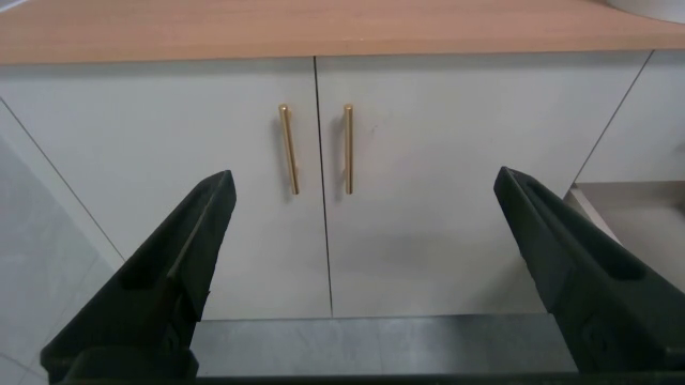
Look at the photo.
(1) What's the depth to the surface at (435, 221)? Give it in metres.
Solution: 0.593 m
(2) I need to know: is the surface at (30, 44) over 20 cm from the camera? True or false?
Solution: true
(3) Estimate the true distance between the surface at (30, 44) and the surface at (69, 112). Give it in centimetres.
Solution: 8.1 cm
